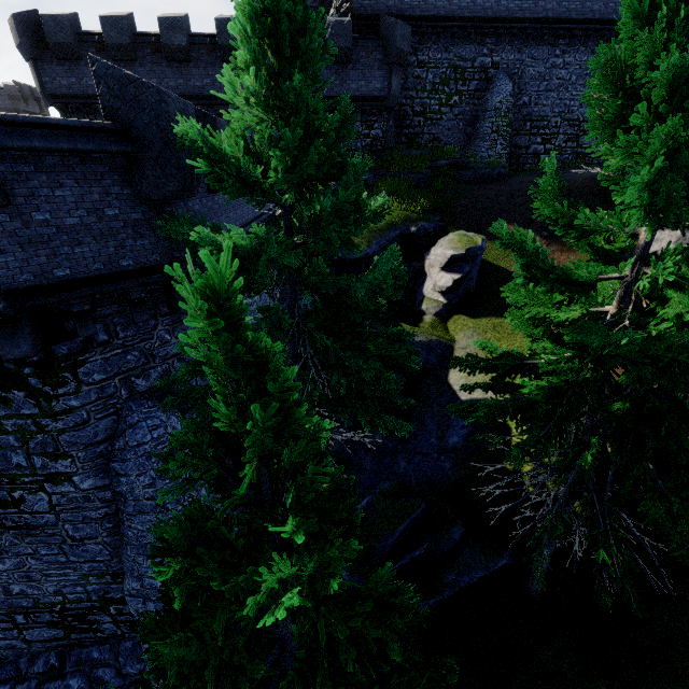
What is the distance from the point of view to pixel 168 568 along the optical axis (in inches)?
113

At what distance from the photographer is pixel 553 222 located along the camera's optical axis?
6051 mm

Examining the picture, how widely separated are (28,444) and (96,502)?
7.04 ft

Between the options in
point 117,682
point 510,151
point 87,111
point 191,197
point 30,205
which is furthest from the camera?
point 510,151

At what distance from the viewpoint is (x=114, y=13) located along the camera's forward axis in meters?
18.5

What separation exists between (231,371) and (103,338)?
6.18 metres

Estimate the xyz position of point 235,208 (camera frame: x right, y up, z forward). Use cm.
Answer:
(-393, 490, 1239)

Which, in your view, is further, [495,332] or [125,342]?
[495,332]

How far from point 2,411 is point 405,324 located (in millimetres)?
11557

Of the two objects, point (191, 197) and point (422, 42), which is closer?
point (191, 197)

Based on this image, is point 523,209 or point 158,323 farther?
point 523,209

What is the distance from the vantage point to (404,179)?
62.7 feet

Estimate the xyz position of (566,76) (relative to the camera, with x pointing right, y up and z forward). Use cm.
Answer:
(1511, 1819, 2342)

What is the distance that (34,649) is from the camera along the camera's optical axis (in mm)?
11391

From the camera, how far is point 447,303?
1361cm

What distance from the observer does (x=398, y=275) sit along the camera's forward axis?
7.82m

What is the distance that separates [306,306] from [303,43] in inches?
848

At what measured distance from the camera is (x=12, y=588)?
32.5ft

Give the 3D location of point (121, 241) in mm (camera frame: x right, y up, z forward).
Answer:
(-4438, 2042, 6844)

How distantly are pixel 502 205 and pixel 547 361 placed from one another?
15.1 m

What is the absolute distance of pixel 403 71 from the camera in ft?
74.9

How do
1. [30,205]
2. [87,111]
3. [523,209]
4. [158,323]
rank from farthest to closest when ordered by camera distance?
[87,111] > [523,209] > [158,323] > [30,205]

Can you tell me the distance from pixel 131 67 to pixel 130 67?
0.20ft
